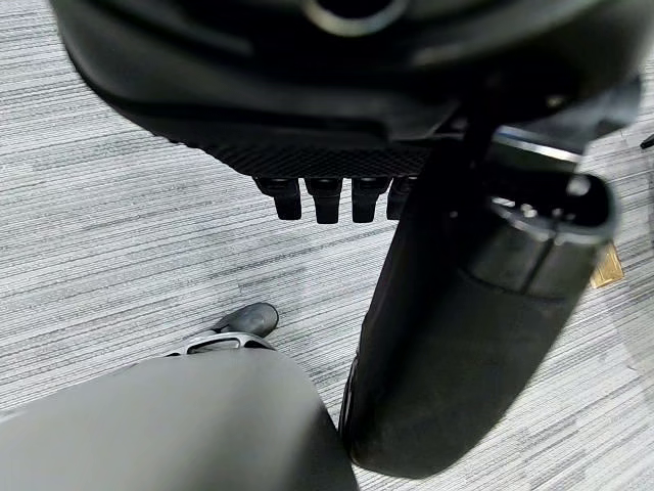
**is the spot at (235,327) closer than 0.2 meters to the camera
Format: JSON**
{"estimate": false}

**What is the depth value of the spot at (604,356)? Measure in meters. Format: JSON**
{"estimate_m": 0.778}

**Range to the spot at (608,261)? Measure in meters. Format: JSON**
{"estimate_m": 0.822}

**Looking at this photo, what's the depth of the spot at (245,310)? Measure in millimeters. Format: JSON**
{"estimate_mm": 547}

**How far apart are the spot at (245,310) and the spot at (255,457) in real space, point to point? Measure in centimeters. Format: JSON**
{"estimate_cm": 48.9}

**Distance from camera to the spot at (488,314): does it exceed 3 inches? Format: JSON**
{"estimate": false}

